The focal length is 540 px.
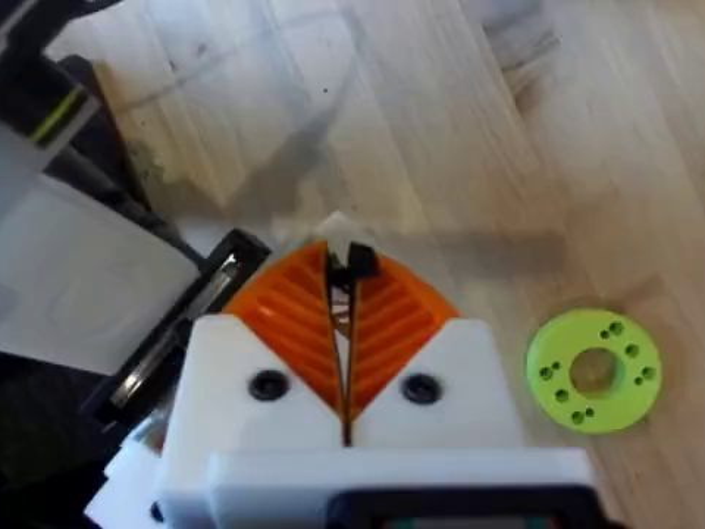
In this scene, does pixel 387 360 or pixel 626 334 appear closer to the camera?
pixel 387 360

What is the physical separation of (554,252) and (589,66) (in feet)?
0.456

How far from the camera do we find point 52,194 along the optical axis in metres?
0.145

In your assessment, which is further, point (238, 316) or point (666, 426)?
point (666, 426)

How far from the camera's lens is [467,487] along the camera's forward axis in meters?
0.106

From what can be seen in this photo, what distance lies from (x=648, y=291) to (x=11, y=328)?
1.306ft

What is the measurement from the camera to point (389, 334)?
16.3cm

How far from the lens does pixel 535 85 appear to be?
0.403 m

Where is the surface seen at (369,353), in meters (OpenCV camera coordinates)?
(0.005, 0.026, 0.158)

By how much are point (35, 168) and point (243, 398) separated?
0.081 meters

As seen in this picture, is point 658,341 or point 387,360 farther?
point 658,341

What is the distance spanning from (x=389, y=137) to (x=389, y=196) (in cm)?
4.5

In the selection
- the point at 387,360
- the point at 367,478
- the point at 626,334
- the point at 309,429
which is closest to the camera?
the point at 367,478

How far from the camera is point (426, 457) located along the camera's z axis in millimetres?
112

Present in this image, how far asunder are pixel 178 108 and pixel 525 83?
269 mm

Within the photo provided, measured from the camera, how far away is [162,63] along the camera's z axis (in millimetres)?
426

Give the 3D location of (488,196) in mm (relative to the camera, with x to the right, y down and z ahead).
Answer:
(102, -51, 406)

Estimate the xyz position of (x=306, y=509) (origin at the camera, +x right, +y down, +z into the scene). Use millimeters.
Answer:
(-9, 48, 106)

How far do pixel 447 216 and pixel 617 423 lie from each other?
187mm

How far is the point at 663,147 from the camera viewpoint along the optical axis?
1.299 ft

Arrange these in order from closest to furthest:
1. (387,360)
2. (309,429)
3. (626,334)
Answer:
(309,429), (387,360), (626,334)

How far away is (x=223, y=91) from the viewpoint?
0.422m

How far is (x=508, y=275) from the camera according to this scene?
1.330ft
